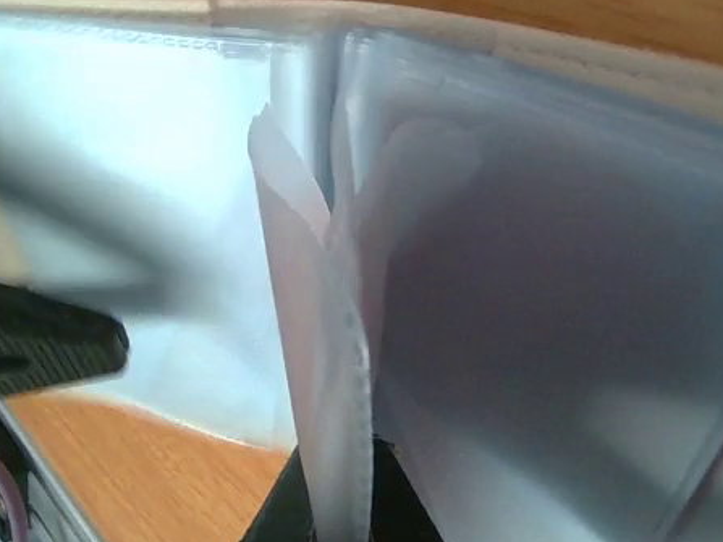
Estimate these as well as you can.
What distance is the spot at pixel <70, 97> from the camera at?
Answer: approximately 11.1 centimetres
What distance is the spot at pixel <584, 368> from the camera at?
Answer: approximately 9.4 centimetres
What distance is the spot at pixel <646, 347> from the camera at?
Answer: approximately 8.8 centimetres
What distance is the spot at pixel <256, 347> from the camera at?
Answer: approximately 13.6 centimetres
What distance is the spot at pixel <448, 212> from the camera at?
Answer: approximately 10.0 centimetres
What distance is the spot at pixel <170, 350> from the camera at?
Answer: approximately 14.6 centimetres
